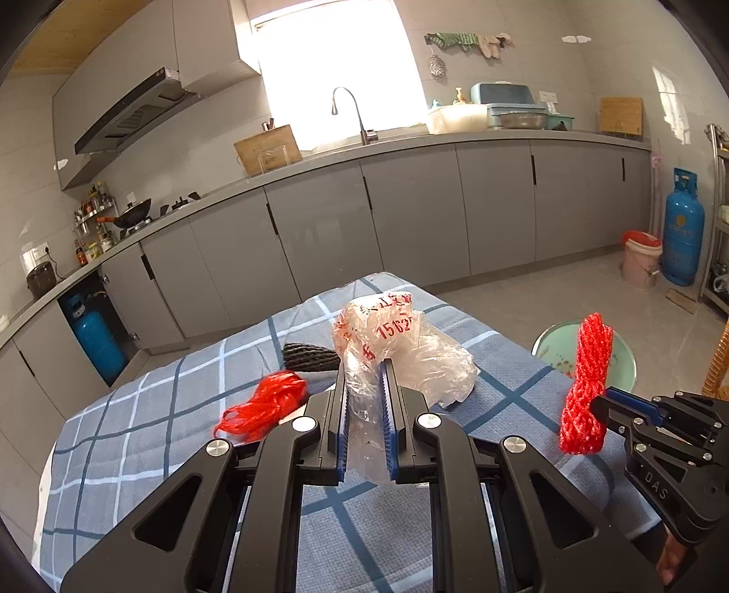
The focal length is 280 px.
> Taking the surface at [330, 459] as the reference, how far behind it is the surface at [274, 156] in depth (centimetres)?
133.7 centimeters
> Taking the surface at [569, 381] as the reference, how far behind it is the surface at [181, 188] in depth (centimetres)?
130.1 centimeters
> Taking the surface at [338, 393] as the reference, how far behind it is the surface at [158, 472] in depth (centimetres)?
15.0 centimeters
